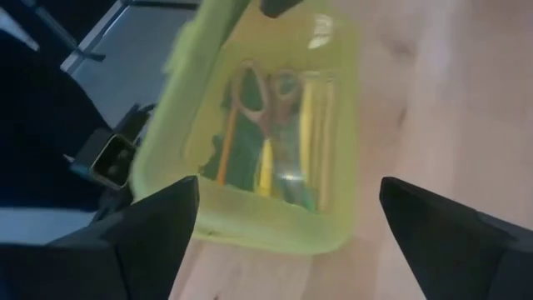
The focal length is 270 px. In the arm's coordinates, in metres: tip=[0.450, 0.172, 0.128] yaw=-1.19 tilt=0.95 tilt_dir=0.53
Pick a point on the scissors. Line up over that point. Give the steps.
Scissors: at (276, 162)
Where the gripper would land: (311, 258)
Error right in the picture ≈ -0.021 m
Error up in the picture ≈ 0.073 m
Picture right, in the arm's axes = (cos(yaw), sin(yaw)) = (cos(-1.19), sin(-1.19)) = (0.372, -0.928)
Picture up, in the arm's axes = (-sin(yaw), cos(yaw)) = (0.928, 0.372)
Move = error right * picture right + error up * picture up = -0.021 * (0.372, -0.928) + 0.073 * (0.928, 0.372) = (0.060, 0.047) m
Goal = tip + move = (0.450, 0.172) + (0.060, 0.047) = (0.510, 0.219) m
Distance to move = sqrt(0.060^2 + 0.047^2) = 0.076 m
Lined up before the move (within 0.02 m)? 0.076 >= 0.02, so no
